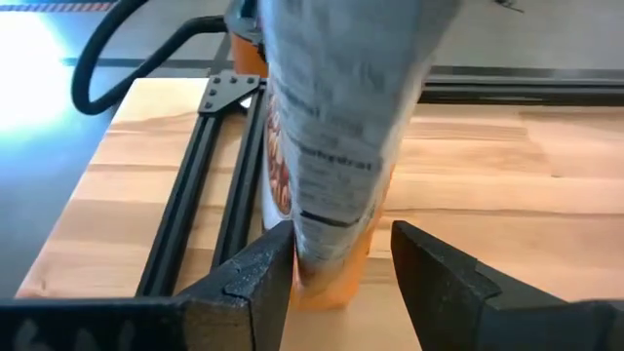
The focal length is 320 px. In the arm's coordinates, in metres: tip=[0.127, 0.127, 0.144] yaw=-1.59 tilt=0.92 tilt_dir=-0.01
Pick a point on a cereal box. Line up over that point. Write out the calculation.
Cereal box: pixel (331, 146)
Going straight down, the gripper lands at: (344, 233)
Offset right in the image ≈ -0.006 m
Offset up in the image ≈ -0.002 m
Image right, in the arm's axes = (cos(yaw), sin(yaw)) = (cos(-1.59), sin(-1.59)) = (-0.019, -1.000)
Image up, in the arm's axes = (-sin(yaw), cos(yaw)) = (1.000, -0.019)
Move = offset right × image right + offset up × image up = -0.006 × (-0.019, -1.000) + (-0.002) × (1.000, -0.019) = (-0.002, 0.006) m
Target = tip + move = (0.127, 0.127) + (-0.002, 0.006) = (0.125, 0.133) m
Distance to move = √((-0.002)² + 0.006²) = 0.006 m
Already lined up (within 0.02 m)? 0.006 < 0.02, so yes
